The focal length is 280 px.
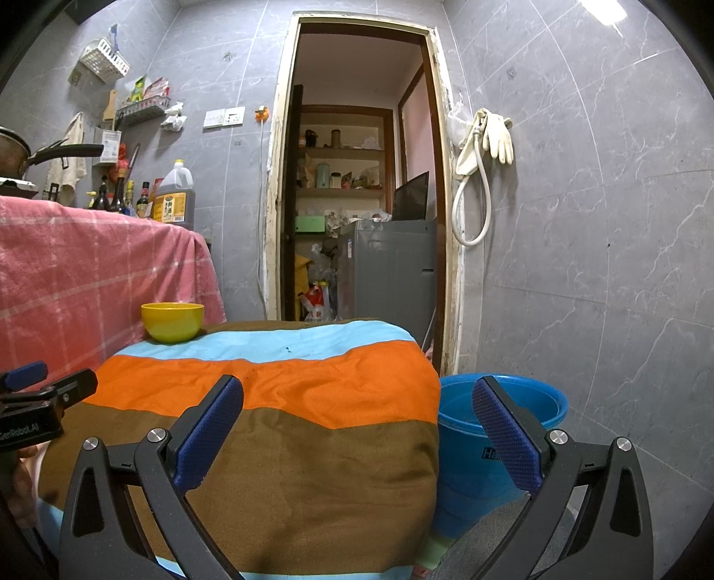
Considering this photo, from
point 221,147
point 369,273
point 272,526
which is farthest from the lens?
point 369,273

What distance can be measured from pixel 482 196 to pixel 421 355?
0.903m

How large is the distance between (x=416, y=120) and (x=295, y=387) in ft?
6.669

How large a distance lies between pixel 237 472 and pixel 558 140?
965mm

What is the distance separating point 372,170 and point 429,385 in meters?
2.262

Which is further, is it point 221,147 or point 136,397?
point 221,147

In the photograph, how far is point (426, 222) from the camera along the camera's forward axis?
1.375 meters

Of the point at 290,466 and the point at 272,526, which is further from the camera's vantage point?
the point at 290,466

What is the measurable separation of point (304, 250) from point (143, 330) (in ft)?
5.084

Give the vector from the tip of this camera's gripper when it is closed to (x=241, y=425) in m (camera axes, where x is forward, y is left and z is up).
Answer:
(0.072, 0.096, -0.072)

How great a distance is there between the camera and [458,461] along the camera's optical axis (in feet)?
1.053

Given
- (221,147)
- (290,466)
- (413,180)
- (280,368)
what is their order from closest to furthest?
(290,466) → (280,368) → (221,147) → (413,180)

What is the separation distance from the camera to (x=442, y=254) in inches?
43.36

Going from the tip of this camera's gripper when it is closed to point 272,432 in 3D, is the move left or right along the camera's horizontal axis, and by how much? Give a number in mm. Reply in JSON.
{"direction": "left", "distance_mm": 68}

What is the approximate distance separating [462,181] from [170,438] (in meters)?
1.034

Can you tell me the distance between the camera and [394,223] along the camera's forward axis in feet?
4.417

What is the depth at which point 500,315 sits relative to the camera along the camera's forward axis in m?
0.915

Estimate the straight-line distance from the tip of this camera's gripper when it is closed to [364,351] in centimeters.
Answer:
24.6

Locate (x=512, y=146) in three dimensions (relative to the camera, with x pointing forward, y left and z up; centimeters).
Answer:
(74.2, -56.4, 53.8)

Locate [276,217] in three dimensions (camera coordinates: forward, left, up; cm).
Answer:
(92.5, 27.6, 28.5)

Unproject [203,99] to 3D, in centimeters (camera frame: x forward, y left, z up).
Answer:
(79.3, 62.6, 82.9)

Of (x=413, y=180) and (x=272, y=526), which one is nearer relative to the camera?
(x=272, y=526)

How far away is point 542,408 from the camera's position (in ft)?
1.266

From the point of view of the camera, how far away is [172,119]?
0.740 meters

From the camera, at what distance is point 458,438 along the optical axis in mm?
317

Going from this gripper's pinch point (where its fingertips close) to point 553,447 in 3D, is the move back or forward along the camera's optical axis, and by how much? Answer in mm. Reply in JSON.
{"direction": "back", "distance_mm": 72}

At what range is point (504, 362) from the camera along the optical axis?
0.876 m
